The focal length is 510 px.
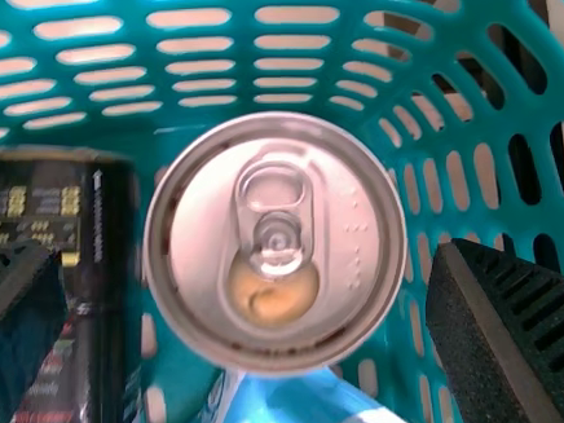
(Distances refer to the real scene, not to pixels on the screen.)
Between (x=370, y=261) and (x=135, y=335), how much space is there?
0.145 m

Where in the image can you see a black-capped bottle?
[48,361]

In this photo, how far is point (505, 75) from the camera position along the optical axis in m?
0.147

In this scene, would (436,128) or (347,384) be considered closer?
(436,128)

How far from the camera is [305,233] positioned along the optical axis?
107 mm

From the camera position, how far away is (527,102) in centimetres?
14.3

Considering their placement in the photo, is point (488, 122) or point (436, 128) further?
point (436, 128)

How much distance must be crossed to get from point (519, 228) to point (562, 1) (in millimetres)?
67

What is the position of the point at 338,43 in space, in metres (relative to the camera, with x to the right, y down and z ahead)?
(0.020, -0.059, 0.178)

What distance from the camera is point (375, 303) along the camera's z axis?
0.359 ft

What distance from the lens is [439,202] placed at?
7.98 inches

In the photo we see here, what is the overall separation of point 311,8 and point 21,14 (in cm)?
8.5

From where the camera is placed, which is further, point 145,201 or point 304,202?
point 145,201

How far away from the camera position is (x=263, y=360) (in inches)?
4.22

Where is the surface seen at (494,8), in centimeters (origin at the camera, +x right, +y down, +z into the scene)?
(5.7, -5.4, 13.3)

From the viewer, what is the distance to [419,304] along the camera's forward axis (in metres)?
0.229

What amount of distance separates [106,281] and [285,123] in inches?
4.75

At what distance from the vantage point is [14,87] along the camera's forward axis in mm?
184

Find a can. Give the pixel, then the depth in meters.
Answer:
[353, 238], 0.109 meters
